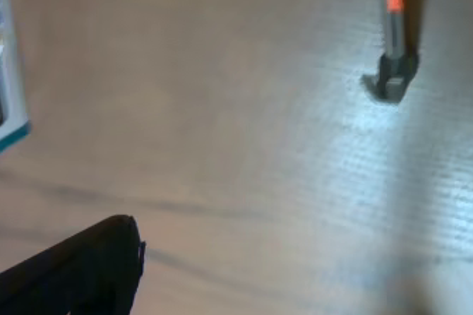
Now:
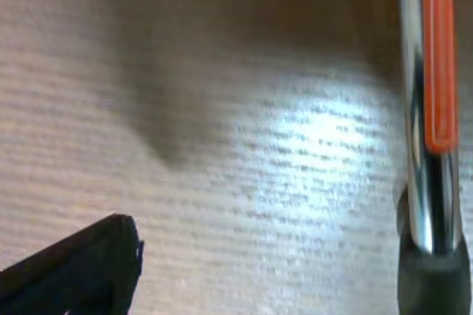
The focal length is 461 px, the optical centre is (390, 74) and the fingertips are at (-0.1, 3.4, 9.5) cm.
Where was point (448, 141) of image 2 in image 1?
[396, 10]
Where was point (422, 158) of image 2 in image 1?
[387, 14]
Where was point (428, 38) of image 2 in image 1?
out of view
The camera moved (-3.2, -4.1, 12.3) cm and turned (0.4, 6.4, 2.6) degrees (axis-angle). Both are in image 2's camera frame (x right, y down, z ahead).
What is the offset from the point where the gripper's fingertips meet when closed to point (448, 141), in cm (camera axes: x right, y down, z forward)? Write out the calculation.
Match in image 1: (396, 10)
Lens distortion: small
Without the rotation = (396, 10) rotated by (-0.4, -6.4, -2.6) degrees = (342, 14)
Shift in y = 14 - 141 = -127 px
Pixels from centre = 14 - 74 = -60 px
Depth = (focal length * move down - pixels from centre * move ahead) / shift = (461 * (-4.1) - (-60) * 12.3) / (-127) = (-1890.1 - (-738)) / (-127) = -1152.1 / (-127) = 9.1 cm
Right of the camera = (x - centre x) * depth / focal length = (448 - 390) * 9.1 / 461 = 1.1 cm
Down from the camera = (y - centre y) * depth / focal length = (141 - 74) * 9.1 / 461 = 1.3 cm
From the fingertips = (right, down, depth) - fingertips = (1.1, 1.3, 9.1) - (-0.1, 3.4, 9.5) = (1.2, -2.1, -0.4) cm
Between the fingers? no
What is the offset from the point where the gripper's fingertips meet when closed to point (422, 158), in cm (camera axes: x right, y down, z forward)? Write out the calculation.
Match in image 1: (387, 14)
Lens distortion: small
Without the rotation = (387, 14) rotated by (-0.4, -6.4, -2.6) degrees = (333, 18)
Shift in y = 18 - 158 = -140 px
Pixels from centre = 18 - 74 = -56 px
Depth = (focal length * move down - pixels from centre * move ahead) / shift = (461 * (-4.1) - (-56) * 12.3) / (-140) = (-1890.1 - (-688.8)) / (-140) = -1201.3 / (-140) = 8.6 cm
Right of the camera = (x - centre x) * depth / focal length = (422 - 390) * 8.6 / 461 = 0.6 cm
Down from the camera = (y - centre y) * depth / focal length = (158 - 74) * 8.6 / 461 = 1.6 cm
From the fingertips = (right, down, depth) - fingertips = (0.6, 1.6, 8.6) - (-0.1, 3.4, 9.5) = (0.7, -1.8, -0.9) cm
Between the fingers? no
